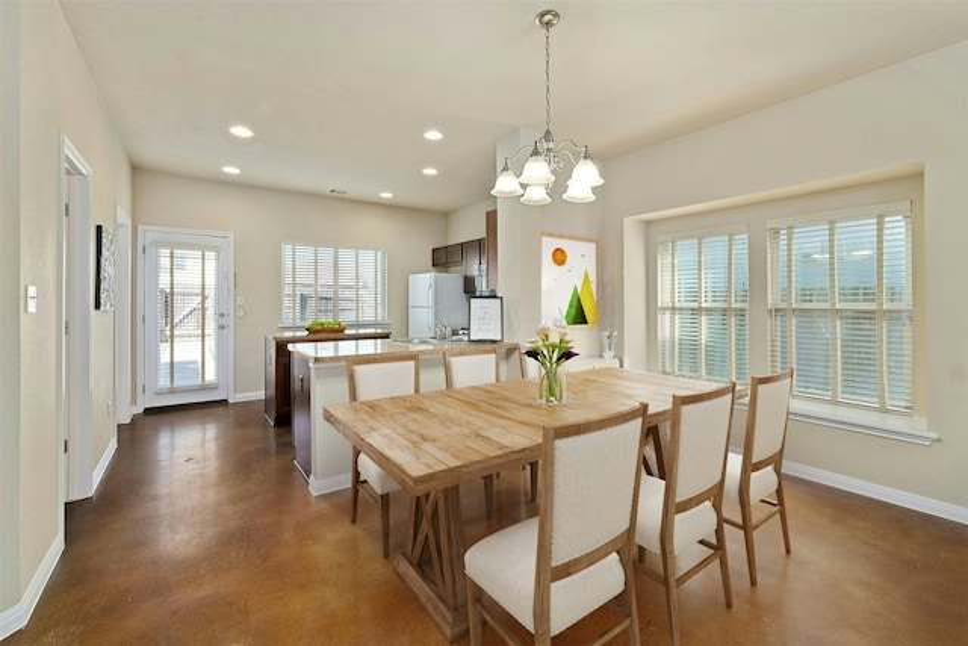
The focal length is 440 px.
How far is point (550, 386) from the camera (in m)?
2.21
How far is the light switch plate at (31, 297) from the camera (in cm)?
185.4
